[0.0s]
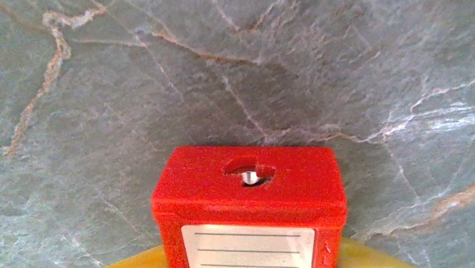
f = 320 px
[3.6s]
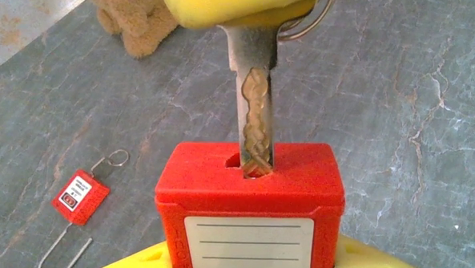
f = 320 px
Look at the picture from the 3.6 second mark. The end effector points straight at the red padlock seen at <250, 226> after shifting 0.1 inches left and 1.1 inches up.
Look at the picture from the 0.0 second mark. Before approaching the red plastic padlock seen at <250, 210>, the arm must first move 0.1 inches left and 1.3 inches up.
